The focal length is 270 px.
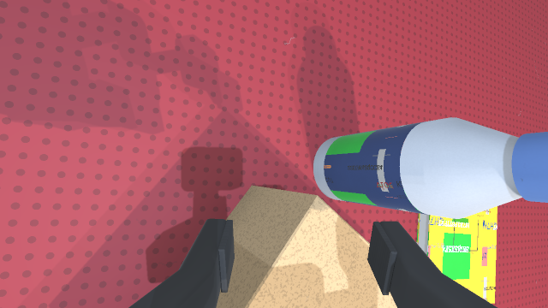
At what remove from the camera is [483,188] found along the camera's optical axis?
123 millimetres

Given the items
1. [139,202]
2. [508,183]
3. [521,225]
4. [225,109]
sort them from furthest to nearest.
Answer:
[521,225] > [225,109] > [139,202] > [508,183]

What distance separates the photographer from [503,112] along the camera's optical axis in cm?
35.7

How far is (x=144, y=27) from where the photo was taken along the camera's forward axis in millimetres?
176

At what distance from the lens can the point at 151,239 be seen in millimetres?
172

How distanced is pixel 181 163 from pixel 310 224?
10.3 centimetres

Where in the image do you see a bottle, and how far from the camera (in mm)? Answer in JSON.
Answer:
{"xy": [434, 168], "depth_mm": 133}

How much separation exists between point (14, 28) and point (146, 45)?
0.215ft

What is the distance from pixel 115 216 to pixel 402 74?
11.10 inches

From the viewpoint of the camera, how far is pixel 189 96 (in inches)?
7.34

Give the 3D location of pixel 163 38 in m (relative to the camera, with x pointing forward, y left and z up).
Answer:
(0.181, 0.074, 0.078)

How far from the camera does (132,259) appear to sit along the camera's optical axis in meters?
0.167

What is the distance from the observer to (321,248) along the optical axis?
4.81 inches

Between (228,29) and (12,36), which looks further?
(228,29)

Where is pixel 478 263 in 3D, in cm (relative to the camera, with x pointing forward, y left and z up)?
(29.5, -22.3, -11.9)

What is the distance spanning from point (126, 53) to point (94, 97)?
0.034m

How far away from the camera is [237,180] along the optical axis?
198mm

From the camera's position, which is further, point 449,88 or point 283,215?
point 449,88
